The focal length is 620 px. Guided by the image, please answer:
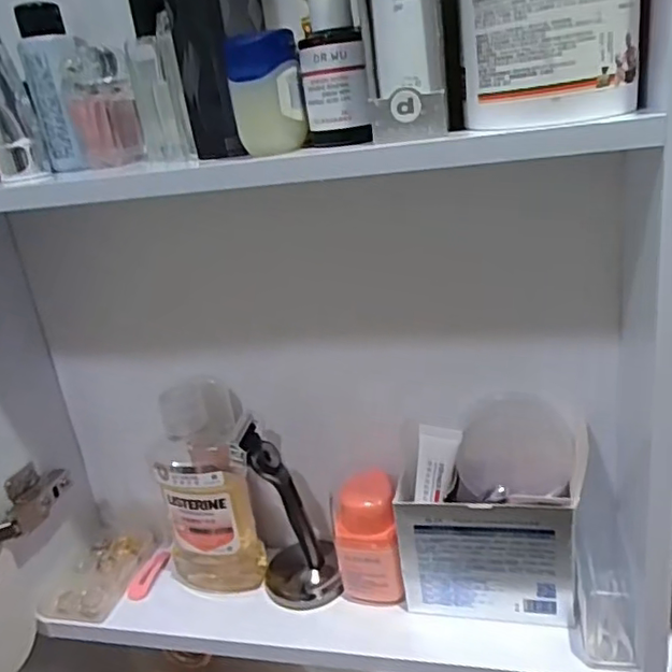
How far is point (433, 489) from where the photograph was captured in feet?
1.432

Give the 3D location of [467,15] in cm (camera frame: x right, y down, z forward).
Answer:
(6.4, -15.7, 29.9)

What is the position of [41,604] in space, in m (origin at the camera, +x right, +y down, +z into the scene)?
(-0.237, 0.216, 0.516)

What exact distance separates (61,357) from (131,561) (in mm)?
186

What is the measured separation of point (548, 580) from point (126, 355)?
0.415m

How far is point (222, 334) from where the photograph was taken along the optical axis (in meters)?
0.665

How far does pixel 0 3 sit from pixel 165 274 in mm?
272

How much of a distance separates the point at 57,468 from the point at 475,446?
1.157 feet

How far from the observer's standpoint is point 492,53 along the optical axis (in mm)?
291

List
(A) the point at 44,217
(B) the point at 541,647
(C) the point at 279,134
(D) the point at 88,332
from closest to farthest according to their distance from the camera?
(C) the point at 279,134 < (B) the point at 541,647 < (A) the point at 44,217 < (D) the point at 88,332

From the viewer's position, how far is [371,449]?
492 mm

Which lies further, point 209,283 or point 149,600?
point 209,283

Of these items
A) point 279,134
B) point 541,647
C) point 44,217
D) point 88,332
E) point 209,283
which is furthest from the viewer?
point 209,283

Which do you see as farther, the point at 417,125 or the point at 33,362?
the point at 33,362

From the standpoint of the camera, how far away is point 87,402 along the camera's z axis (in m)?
0.573

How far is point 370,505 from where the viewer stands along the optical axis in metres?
0.457

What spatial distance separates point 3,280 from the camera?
1.605 ft

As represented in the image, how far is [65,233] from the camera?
537 mm

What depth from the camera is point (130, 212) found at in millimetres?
587

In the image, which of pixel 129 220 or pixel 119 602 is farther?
pixel 129 220

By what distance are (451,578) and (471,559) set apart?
24mm

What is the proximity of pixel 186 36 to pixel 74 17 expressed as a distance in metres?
0.138

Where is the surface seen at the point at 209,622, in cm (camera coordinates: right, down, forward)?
(-10.1, 22.8, 50.9)
